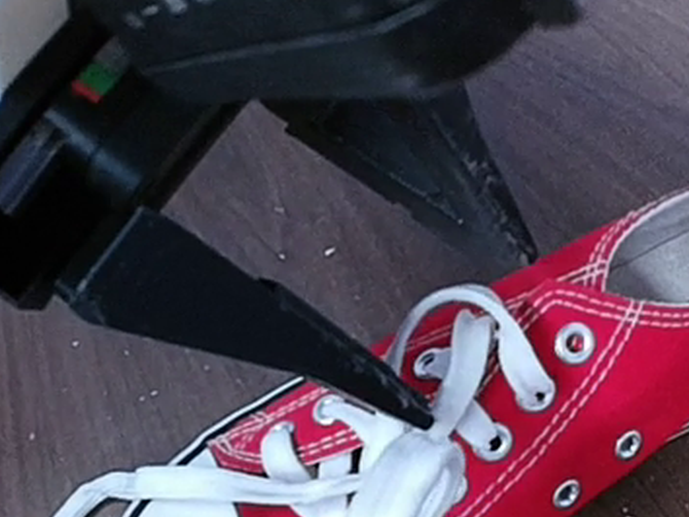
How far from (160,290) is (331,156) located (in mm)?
75

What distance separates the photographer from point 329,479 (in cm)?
16.7

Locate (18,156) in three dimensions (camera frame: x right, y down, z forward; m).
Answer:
(-0.050, -0.016, 0.093)

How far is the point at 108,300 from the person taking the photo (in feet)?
0.311

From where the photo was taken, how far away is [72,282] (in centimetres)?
9.5

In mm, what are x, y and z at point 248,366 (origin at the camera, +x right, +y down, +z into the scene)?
(-38, 42, 255)

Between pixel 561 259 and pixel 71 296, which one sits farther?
pixel 561 259

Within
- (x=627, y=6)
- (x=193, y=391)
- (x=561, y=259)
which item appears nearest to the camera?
(x=561, y=259)

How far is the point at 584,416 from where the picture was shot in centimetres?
15.0

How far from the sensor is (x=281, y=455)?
0.568ft

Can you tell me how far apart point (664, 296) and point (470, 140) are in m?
0.114

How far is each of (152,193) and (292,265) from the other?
0.181 metres

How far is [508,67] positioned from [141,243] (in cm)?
27.5

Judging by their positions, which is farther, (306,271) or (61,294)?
(306,271)

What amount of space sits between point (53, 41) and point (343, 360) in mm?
74

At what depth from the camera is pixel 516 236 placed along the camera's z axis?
0.140 m

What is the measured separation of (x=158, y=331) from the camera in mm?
100

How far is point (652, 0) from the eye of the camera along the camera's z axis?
1.099 ft

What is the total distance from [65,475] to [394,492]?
0.685 ft

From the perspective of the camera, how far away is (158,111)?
0.319ft

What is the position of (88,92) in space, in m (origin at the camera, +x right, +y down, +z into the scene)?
(-0.039, -0.026, 0.094)

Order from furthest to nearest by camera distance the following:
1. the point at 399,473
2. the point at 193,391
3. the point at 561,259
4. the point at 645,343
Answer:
the point at 193,391
the point at 561,259
the point at 645,343
the point at 399,473

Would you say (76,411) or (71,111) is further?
(76,411)
